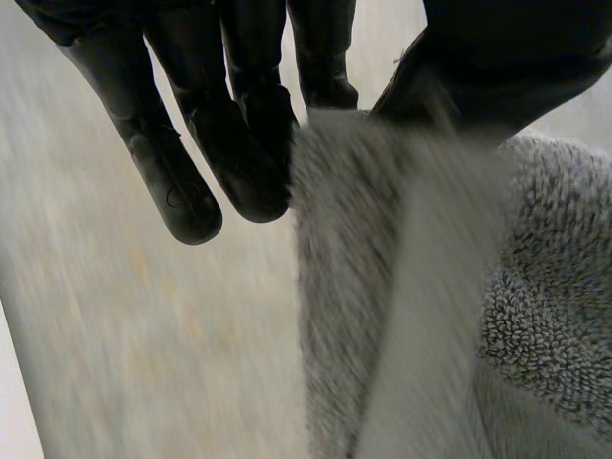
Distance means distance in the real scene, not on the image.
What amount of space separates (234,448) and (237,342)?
0.165m

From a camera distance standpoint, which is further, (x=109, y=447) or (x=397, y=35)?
(x=397, y=35)

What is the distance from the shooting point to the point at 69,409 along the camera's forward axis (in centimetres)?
60.6

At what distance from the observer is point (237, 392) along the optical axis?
25.07 inches

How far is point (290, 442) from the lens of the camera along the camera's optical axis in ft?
2.042

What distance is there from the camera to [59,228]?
68.2cm

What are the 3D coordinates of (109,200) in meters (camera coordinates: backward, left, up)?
(-0.704, 0.357, 0.053)

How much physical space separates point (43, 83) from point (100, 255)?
36.8 centimetres

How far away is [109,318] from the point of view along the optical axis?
65.0cm

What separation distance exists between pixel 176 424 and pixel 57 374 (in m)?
0.208

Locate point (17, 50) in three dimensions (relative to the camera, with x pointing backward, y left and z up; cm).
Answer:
(-76.4, 56.5, 35.0)

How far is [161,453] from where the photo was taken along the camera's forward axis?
0.601 m

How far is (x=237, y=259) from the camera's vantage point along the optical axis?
27.54 inches

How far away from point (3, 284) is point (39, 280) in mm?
56

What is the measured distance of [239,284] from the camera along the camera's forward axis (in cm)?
68.7
